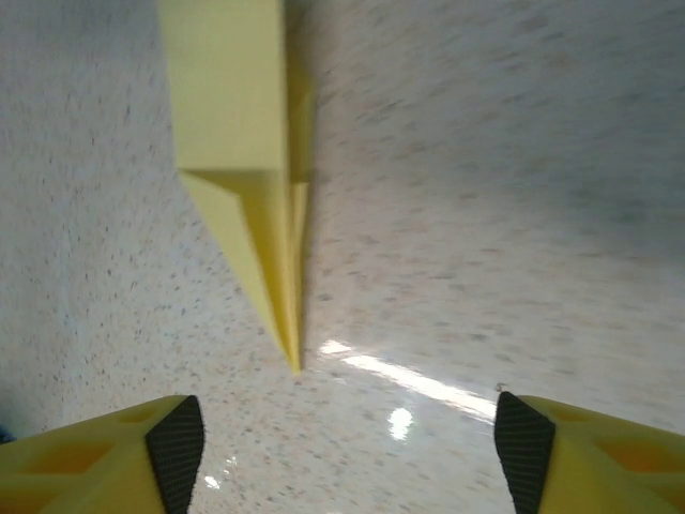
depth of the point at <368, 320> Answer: About 18.7 cm.
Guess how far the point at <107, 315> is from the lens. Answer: The point at <107, 315> sits about 28.5 cm away.
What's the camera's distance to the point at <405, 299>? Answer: About 17.7 cm from the camera.
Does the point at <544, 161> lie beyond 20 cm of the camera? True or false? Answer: False
